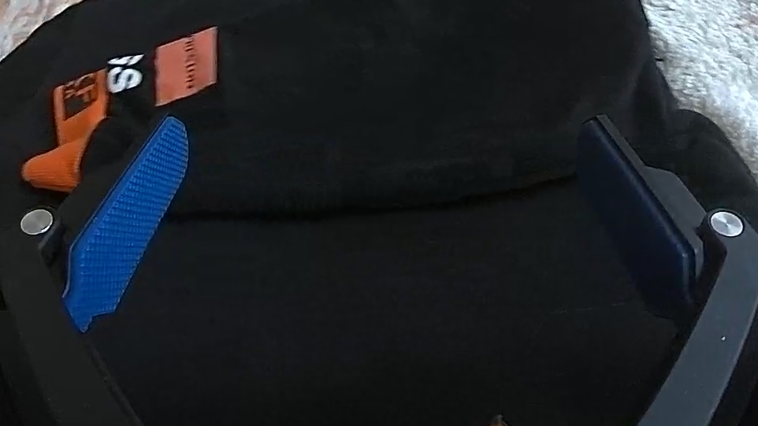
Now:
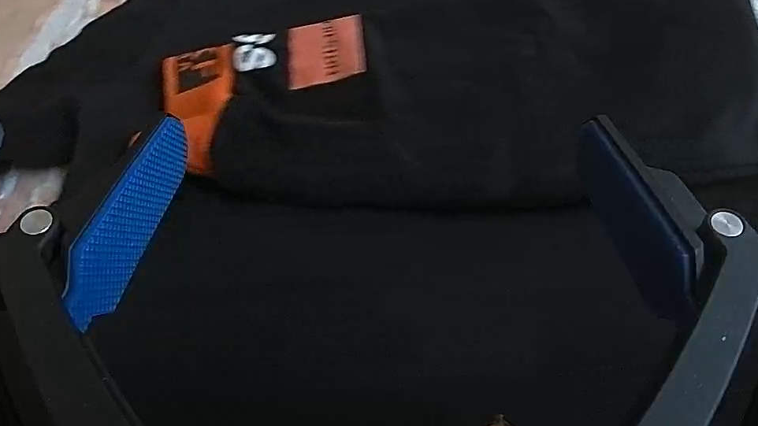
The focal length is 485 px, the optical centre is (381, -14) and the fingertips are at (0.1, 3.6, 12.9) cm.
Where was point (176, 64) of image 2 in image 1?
[62, 93]
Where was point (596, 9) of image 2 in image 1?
out of view
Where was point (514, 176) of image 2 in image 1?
[340, 178]
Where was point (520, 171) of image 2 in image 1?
[359, 171]
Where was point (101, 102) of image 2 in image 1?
[5, 136]
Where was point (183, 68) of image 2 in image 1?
[68, 96]
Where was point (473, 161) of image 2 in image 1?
[309, 164]
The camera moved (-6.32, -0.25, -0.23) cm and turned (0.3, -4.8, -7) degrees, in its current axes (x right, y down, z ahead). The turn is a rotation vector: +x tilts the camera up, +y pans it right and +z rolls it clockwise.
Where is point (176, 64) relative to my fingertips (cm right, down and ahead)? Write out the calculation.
Match in image 1: (62, 93)
Lens distortion: too large to triangulate
Estimated depth ~ 27.6 cm
Right of the camera ~ -12.6 cm
Down from the camera ~ 4.8 cm
Offset = (right, down, depth) - fingertips = (-12.6, 4.8, 27.6) - (0.1, 3.6, 12.9) = (-12.7, 1.2, 14.7) cm
Would closing now pinch that exact spot? no
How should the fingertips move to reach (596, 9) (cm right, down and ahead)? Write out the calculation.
Match in image 1: out of view, so can't triangulate
Estimated depth ~ 24.4 cm
Right of the camera ~ 11.7 cm
Down from the camera ~ 1.2 cm
Offset = (right, down, depth) - fingertips = (11.7, 1.2, 24.4) - (0.1, 3.6, 12.9) = (11.6, -2.4, 11.5) cm
Would closing now pinch that exact spot? no
